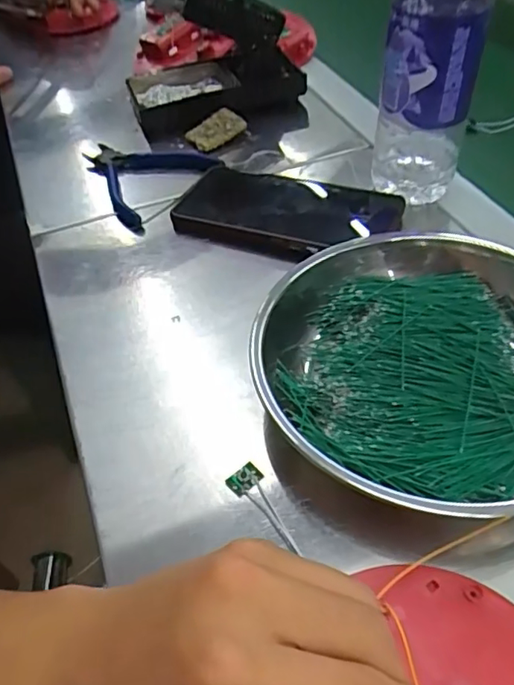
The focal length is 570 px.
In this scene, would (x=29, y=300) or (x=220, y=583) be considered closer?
(x=220, y=583)

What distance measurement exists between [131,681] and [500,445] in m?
0.20

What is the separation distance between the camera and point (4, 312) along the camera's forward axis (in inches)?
30.80

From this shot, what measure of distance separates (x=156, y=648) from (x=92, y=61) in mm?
784

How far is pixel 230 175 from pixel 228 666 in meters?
0.39

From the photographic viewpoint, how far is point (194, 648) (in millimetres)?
156

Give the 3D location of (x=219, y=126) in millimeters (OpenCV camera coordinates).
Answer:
(-34, -197, 528)

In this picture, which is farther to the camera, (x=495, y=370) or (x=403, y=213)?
(x=403, y=213)

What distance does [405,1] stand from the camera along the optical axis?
391 millimetres

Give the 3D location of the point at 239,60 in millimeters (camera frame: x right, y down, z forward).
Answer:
(-18, -291, 600)

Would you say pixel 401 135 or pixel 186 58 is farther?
pixel 186 58

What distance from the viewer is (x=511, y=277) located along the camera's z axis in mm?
348

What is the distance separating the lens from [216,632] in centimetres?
15.8

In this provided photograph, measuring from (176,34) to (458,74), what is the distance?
0.39 m

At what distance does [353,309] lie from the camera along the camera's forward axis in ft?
1.12

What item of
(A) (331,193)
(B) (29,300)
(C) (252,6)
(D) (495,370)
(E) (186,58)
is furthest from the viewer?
(B) (29,300)

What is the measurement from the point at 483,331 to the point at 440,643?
17.0cm

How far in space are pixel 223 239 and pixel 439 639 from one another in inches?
11.63

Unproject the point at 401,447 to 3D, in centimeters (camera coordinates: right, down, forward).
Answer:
(7.0, 5.0, 27.0)

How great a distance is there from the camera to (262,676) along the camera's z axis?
15.1cm

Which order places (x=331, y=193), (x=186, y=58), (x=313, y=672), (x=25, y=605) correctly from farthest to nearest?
(x=186, y=58)
(x=331, y=193)
(x=25, y=605)
(x=313, y=672)

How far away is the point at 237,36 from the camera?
568 millimetres

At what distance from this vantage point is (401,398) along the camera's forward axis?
286mm
